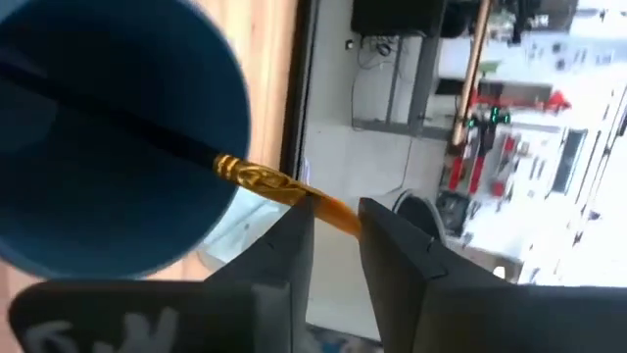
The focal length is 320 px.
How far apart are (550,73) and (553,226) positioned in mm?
1853

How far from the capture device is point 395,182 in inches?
167.66

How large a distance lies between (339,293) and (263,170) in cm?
12.4

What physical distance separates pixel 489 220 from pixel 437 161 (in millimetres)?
1033

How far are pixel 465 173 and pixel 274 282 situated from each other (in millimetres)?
4696

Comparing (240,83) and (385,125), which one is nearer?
(240,83)

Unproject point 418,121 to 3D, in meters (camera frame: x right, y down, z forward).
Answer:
(0.798, -0.423, 2.347)

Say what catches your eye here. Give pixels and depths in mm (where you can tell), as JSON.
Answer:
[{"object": "cup", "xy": [108, 117]}, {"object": "thin brush", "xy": [257, 178], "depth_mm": 108}]

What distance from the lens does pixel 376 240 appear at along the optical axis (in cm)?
8.5

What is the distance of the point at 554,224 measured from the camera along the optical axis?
3.797 meters

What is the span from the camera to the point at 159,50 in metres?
0.118

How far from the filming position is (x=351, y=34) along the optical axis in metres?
2.282

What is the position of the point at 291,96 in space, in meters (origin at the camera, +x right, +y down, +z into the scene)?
(-0.022, -0.091, 0.354)

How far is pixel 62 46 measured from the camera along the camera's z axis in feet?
0.416

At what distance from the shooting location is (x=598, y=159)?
3.300m

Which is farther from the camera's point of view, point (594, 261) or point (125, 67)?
point (594, 261)

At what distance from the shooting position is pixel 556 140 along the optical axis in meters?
3.474

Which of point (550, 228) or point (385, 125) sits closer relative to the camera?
point (385, 125)
